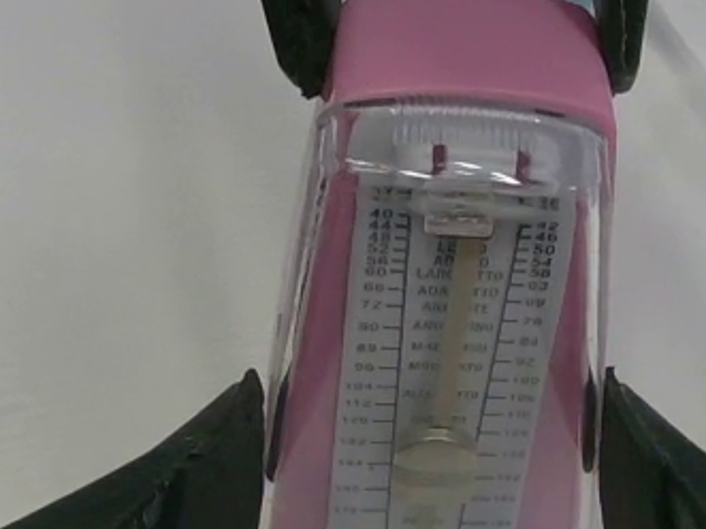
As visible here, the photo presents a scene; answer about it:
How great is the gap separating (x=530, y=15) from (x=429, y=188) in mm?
28

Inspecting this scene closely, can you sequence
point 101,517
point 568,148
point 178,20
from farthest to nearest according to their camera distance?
point 178,20 > point 568,148 > point 101,517

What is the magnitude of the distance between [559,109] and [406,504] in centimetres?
7.2

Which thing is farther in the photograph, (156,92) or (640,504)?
(156,92)

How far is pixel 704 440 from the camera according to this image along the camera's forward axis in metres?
0.29

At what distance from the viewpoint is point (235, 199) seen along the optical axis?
0.36m

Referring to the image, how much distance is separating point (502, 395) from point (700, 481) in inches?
1.87

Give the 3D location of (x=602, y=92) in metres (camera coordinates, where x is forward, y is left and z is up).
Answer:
(0.116, -0.035, 0.024)

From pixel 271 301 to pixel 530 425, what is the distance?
0.649ft

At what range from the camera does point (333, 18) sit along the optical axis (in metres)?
0.12

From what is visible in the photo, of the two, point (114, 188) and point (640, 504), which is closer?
point (640, 504)

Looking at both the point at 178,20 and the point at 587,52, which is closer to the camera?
the point at 587,52

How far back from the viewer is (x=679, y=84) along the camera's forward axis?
41.3 centimetres

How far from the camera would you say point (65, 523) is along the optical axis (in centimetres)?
9.2

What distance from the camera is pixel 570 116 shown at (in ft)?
0.37

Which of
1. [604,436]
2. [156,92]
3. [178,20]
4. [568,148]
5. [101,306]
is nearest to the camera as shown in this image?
[568,148]

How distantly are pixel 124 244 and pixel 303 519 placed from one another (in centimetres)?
22.5

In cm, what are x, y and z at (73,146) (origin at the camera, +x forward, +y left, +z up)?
(37.8, 11.8, 5.0)

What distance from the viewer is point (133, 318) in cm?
32.4

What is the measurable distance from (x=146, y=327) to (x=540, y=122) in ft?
0.77

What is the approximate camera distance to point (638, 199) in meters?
0.36

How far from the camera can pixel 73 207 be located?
1.172 ft

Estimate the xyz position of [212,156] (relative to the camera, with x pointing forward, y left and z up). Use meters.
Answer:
(0.375, 0.059, 0.046)
